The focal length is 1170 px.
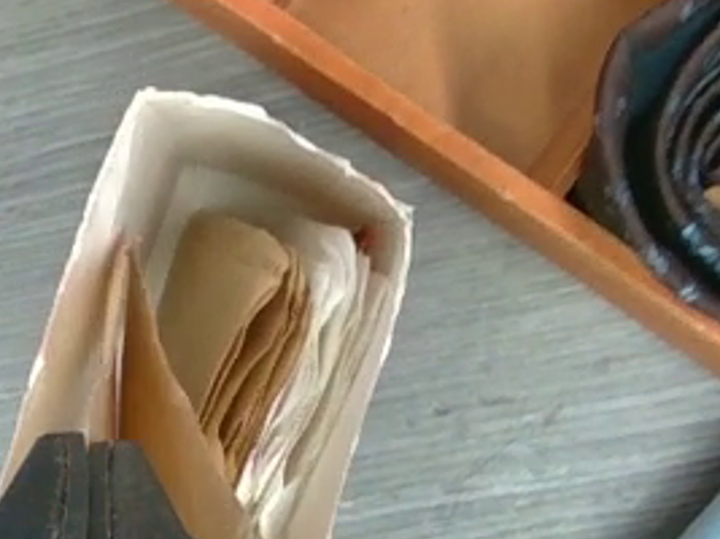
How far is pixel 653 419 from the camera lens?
0.349 m

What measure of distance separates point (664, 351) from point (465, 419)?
0.189ft

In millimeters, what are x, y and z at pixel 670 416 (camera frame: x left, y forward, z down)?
(-84, 350, 42)

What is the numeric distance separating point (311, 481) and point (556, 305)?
154 millimetres

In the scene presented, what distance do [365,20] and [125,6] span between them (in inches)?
2.67

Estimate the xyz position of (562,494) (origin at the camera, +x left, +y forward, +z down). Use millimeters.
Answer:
(-55, 346, 64)

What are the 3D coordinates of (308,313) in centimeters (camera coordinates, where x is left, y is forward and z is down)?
(1.0, 21.9, 0.8)

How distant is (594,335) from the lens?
347 millimetres

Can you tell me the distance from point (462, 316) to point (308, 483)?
0.143m

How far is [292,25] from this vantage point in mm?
288

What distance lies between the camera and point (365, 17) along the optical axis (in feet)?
1.103

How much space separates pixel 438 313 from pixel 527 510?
0.201ft

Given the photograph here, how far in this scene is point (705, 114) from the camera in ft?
1.024

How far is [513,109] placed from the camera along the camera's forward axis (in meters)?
0.341

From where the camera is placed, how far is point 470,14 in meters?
0.340

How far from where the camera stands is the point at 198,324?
21.2 cm

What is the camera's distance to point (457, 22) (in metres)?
0.339
